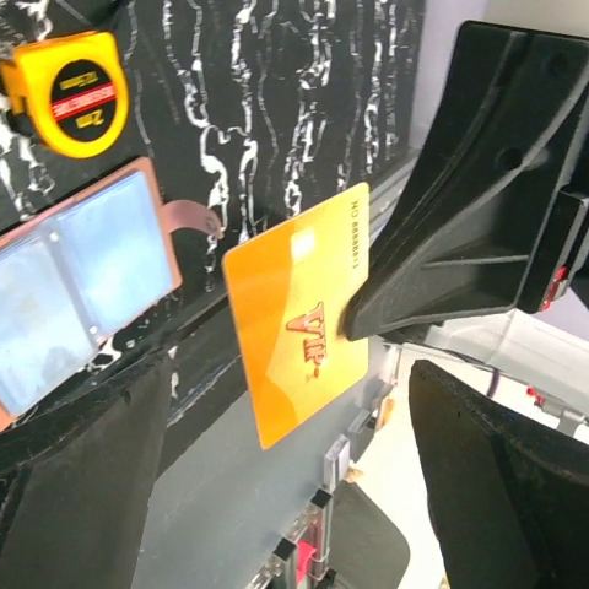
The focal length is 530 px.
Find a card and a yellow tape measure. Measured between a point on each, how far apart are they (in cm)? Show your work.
Card: pixel (298, 269), depth: about 15.6 cm
Yellow tape measure: pixel (64, 80), depth: about 25.0 cm
Gap in the image plane: about 14.6 cm
Depth gap = 25.0 - 15.6 = 9.4 cm
Straight-line distance = sqrt(gap in the image plane^2 + depth gap^2) = sqrt(14.6^2 + 9.4^2) = 17.4 cm
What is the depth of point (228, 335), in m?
0.495
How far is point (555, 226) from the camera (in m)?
0.196
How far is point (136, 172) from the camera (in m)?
0.323
